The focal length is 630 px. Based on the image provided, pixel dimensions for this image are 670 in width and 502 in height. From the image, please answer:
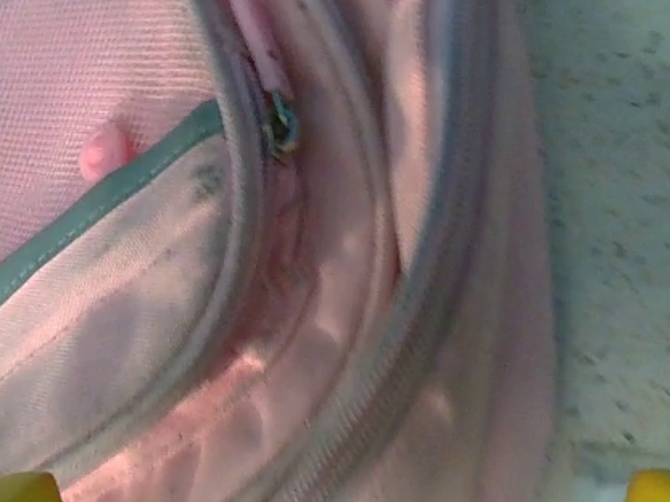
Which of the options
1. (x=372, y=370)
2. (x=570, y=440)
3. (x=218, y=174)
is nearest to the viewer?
(x=372, y=370)

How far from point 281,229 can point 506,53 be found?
6.0cm

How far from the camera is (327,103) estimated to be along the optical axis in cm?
13.9

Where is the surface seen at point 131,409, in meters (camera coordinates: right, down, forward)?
(-0.046, 0.036, 0.141)

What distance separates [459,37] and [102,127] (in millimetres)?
89

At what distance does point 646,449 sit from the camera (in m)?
0.147

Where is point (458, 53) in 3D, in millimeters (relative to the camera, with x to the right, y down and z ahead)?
(23, -37, 120)

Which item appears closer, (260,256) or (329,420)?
(329,420)

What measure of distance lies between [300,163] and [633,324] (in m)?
0.088

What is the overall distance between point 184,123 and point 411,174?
0.056 meters

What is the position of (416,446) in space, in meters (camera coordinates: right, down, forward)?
(0.015, 0.037, 0.117)

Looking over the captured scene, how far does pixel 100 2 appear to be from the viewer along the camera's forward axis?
16.2cm

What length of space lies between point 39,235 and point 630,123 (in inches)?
5.81

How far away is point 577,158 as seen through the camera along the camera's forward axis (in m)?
0.161

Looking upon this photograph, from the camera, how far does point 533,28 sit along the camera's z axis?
6.63 inches

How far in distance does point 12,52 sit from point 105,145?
0.053 metres

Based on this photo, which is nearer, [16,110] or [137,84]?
[137,84]

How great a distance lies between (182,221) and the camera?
5.31 inches

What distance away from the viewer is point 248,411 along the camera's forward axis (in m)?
0.138

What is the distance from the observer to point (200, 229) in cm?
13.2

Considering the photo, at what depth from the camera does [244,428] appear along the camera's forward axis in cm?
13.8

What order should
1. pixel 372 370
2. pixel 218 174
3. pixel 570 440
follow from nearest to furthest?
pixel 372 370
pixel 218 174
pixel 570 440
